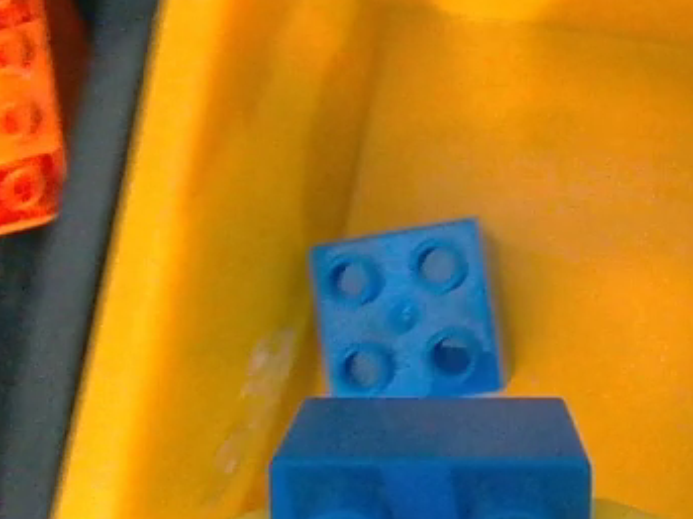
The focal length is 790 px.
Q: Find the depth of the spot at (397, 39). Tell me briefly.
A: The spot at (397, 39) lies at roughly 18.3 cm from the camera.
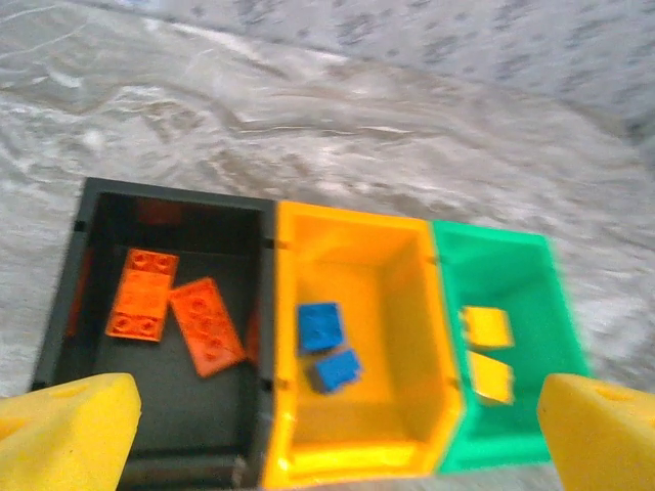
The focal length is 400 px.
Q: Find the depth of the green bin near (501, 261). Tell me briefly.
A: The green bin near (501, 261) lies at roughly 36.4 cm from the camera.
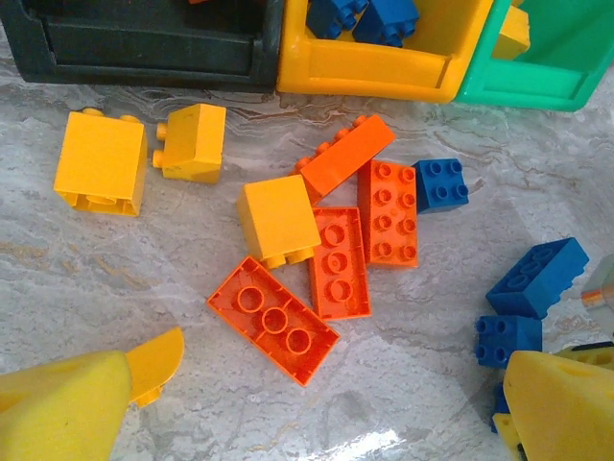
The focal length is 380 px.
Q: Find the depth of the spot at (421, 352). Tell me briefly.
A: The spot at (421, 352) lies at roughly 23.2 cm from the camera.
